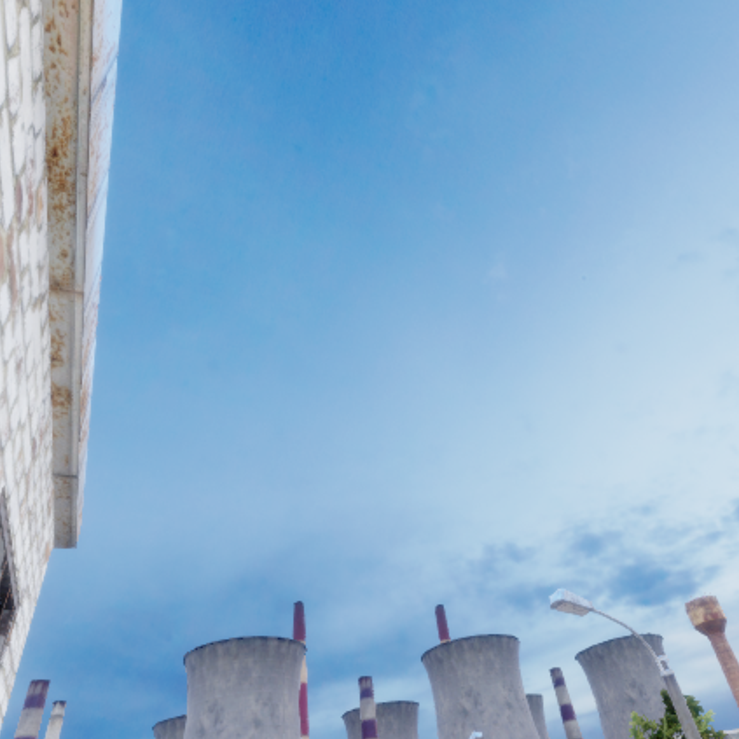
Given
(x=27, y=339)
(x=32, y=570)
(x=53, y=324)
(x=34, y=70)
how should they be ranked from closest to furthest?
1. (x=34, y=70)
2. (x=27, y=339)
3. (x=53, y=324)
4. (x=32, y=570)

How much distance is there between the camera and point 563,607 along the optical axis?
11.4 meters

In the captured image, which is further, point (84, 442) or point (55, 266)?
point (84, 442)

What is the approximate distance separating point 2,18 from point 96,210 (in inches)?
92.0

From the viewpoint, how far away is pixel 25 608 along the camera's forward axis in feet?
25.0

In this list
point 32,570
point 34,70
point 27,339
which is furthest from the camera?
point 32,570

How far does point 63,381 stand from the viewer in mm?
6585

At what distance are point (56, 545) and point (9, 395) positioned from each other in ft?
18.1

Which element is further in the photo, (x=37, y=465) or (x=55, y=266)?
(x=37, y=465)

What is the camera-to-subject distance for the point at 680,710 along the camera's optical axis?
10746 millimetres

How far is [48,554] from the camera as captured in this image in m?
8.76

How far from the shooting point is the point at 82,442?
25.6ft

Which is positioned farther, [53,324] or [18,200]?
[53,324]

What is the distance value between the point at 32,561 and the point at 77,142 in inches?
218

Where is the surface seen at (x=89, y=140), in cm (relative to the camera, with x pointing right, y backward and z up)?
(-217, -465, 179)

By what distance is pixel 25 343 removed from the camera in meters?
5.12

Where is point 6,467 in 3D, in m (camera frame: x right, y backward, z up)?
(-3.21, -5.24, -0.89)

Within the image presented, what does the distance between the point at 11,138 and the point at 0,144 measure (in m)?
0.20

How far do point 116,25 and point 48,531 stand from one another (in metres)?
6.74

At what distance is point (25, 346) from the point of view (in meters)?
5.14

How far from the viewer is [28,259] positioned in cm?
475

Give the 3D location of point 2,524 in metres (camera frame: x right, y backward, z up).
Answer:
(-3.49, -5.63, -1.52)

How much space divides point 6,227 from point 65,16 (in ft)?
4.86
